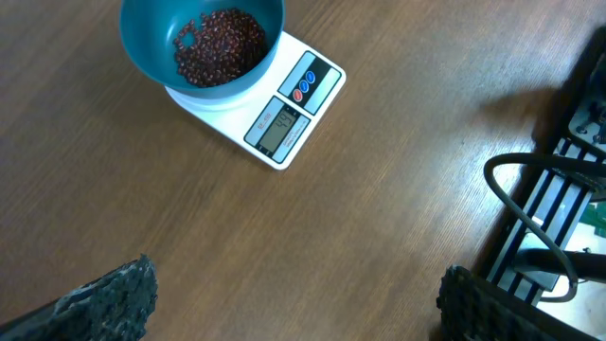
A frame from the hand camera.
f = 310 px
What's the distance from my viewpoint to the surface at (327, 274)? 363 millimetres
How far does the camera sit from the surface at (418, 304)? 357 millimetres
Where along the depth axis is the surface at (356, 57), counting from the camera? 413 millimetres
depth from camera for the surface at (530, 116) 398 millimetres
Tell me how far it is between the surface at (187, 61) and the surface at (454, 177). 357 millimetres
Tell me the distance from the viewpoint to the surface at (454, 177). 384 millimetres
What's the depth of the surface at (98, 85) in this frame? 409 millimetres
